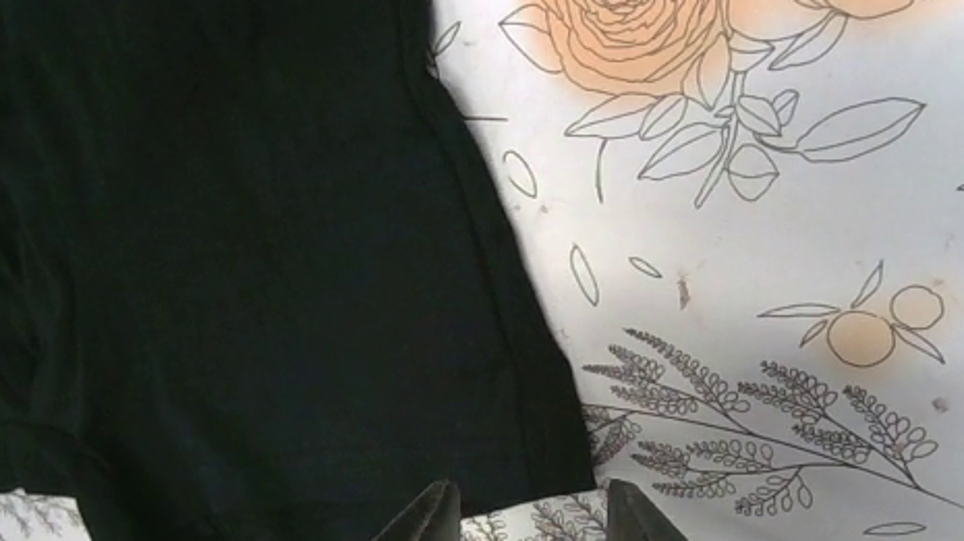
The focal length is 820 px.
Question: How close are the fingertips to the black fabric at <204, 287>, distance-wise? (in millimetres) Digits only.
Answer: 120

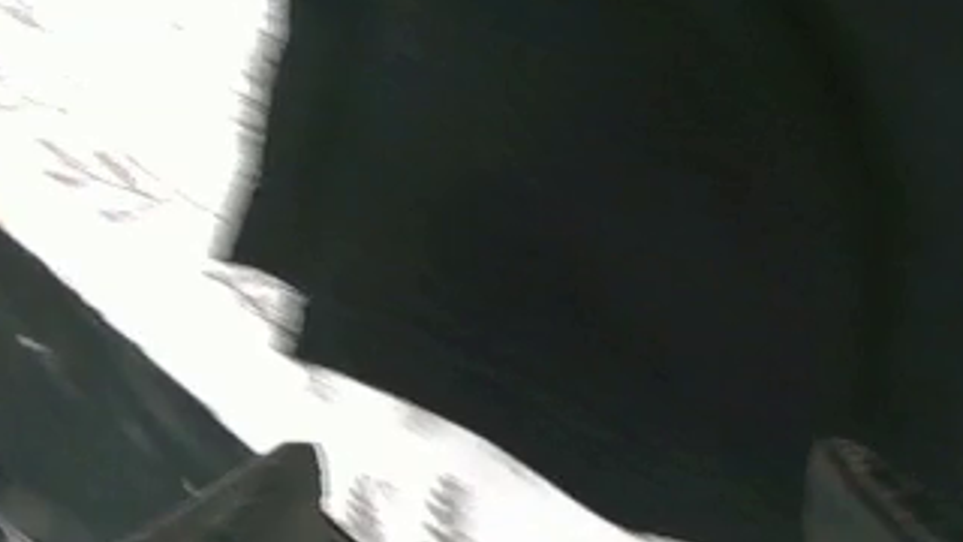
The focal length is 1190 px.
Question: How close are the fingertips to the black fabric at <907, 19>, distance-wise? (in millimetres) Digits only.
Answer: 90

